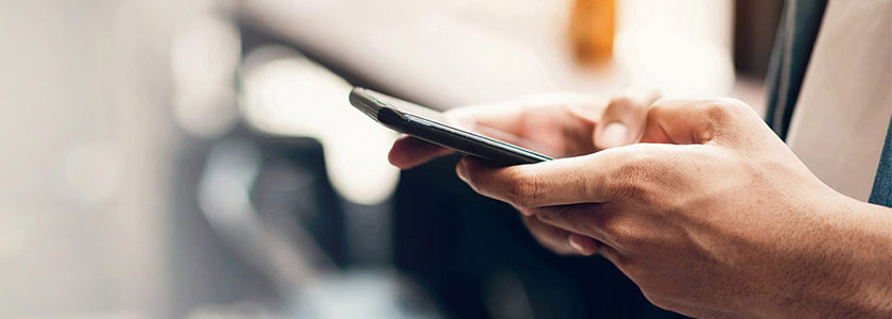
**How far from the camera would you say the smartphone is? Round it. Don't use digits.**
thirty-eight centimetres

